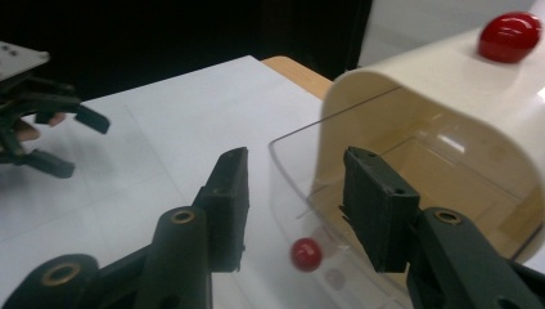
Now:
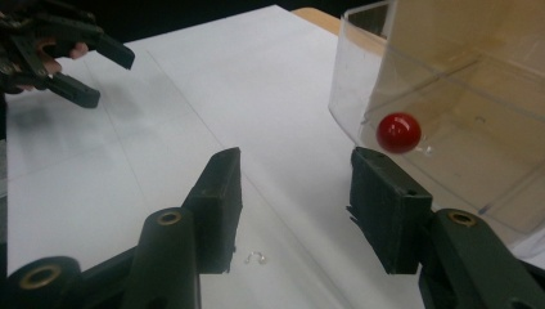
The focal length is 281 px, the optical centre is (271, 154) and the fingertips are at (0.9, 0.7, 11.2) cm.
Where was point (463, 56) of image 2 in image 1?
[395, 139]
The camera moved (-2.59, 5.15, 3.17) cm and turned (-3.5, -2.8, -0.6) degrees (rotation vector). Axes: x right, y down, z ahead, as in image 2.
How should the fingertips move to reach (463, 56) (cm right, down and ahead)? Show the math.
In image 1: (395, 139)
Lens distortion: small
Corrected for the turn = (395, 139) rotated by (3.5, 2.8, 0.6) degrees = (413, 123)
Disparity in y = 123 - 56 = 67 px
Pixels from centre = 123 - 154 = -31 px
Depth = (focal length * move down - pixels from centre * move ahead) / disparity = (281 * 5.15 - (-31) * 3.17) / 67 = (1447.15 - (-98.27)) / 67 = 1545.42 / 67 = 23.1 cm
Right of the camera ~ 15.9 cm
Down from the camera ~ -8.2 cm
Offset = (right, down, depth) - fingertips = (15.9, -8.2, 23.1) - (0.9, 0.7, 11.2) = (15.0, -8.9, 11.9) cm
Would the fingertips close on that exact spot? no
